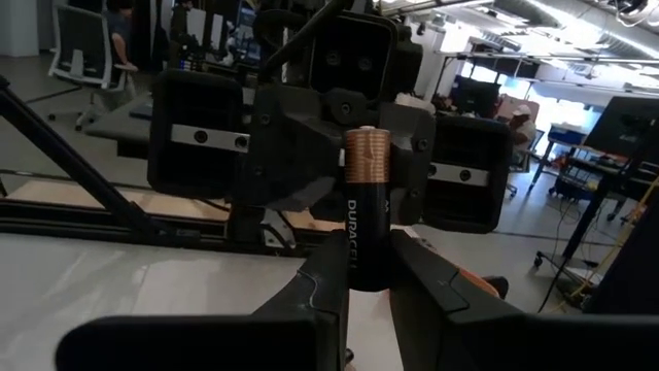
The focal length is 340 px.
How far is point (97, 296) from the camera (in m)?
0.377
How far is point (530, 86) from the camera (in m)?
5.020
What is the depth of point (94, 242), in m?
0.461
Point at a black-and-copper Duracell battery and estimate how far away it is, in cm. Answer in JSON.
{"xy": [367, 139], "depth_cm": 9.6}
